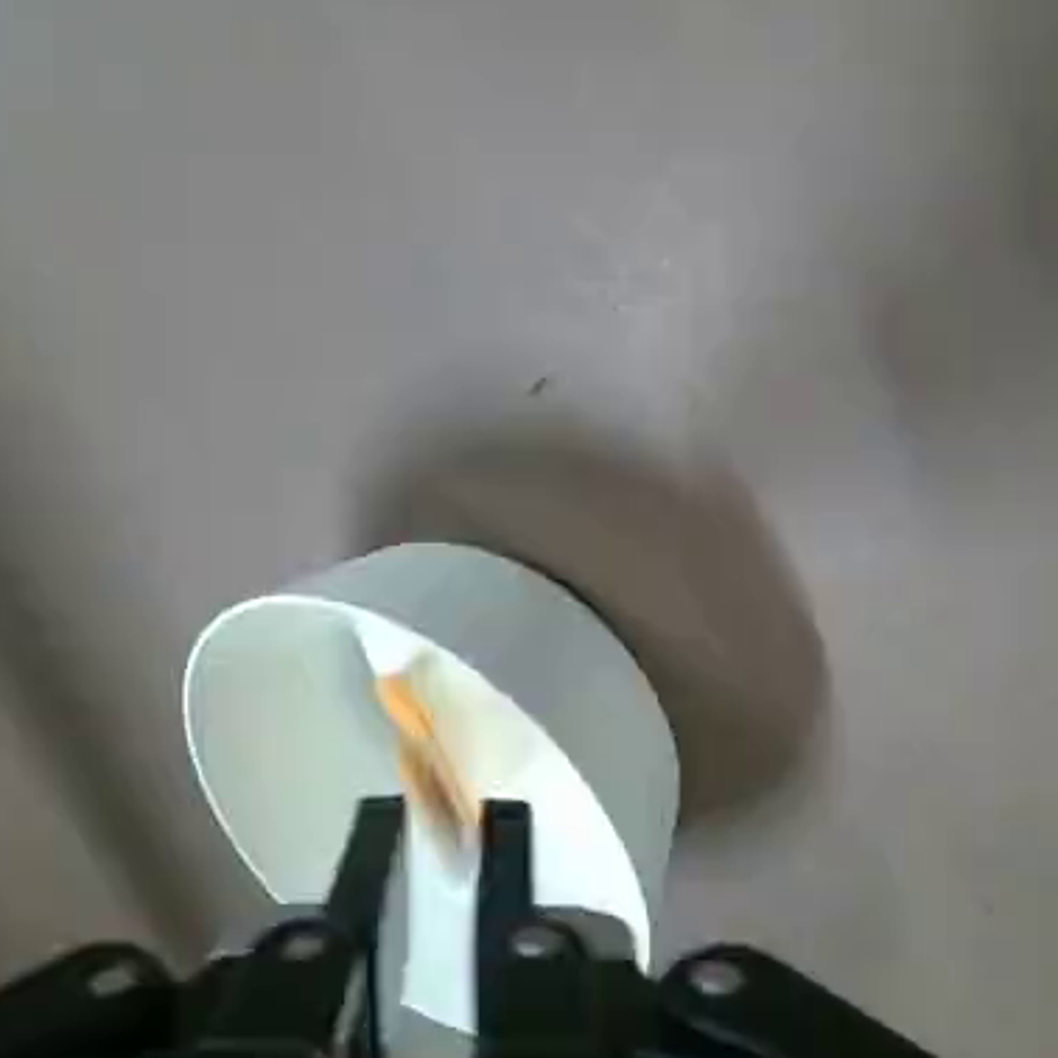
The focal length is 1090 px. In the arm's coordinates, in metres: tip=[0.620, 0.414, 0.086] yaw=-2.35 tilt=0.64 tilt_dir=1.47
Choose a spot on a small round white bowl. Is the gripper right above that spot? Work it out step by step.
Small round white bowl: pixel (569, 664)
Spot straight below the gripper: (670, 569)
Gap right in the image ≈ -0.011 m
Gap up in the image ≈ -0.012 m
Image right, in the arm's axes = (cos(yaw), sin(yaw)) = (cos(-2.35), sin(-2.35)) = (-0.703, -0.711)
Image up, in the arm's axes = (-sin(yaw), cos(yaw)) = (0.711, -0.703)
Move = gap right × image right + gap up × image up = -0.011 × (-0.703, -0.711) + (-0.012) × (0.711, -0.703) = (-0.001, 0.016) m
Goal = tip + move = (0.620, 0.414) + (-0.001, 0.016) = (0.619, 0.430) m
Distance to move = √((-0.001)² + 0.016²) = 0.016 m
Lined up (within 0.02 m)? 0.016 < 0.02, so yes
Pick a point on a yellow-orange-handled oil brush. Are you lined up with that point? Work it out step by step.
Yellow-orange-handled oil brush: pixel (421, 743)
Spot straight below the gripper: (670, 569)
Gap right in the image ≈ -0.053 m
Gap up in the image ≈ -0.056 m
Image right, in the arm's axes = (cos(yaw), sin(yaw)) = (cos(-2.35), sin(-2.35)) = (-0.703, -0.711)
Image up, in the arm's axes = (-sin(yaw), cos(yaw)) = (0.711, -0.703)
Move = gap right × image right + gap up × image up = -0.053 × (-0.703, -0.711) + (-0.056) × (0.711, -0.703) = (-0.003, 0.077) m
Goal = tip + move = (0.620, 0.414) + (-0.003, 0.077) = (0.617, 0.491) m
Distance to move = √((-0.003)² + 0.077²) = 0.077 m
Lined up (within 0.02 m)? 0.077 ≥ 0.02, so no
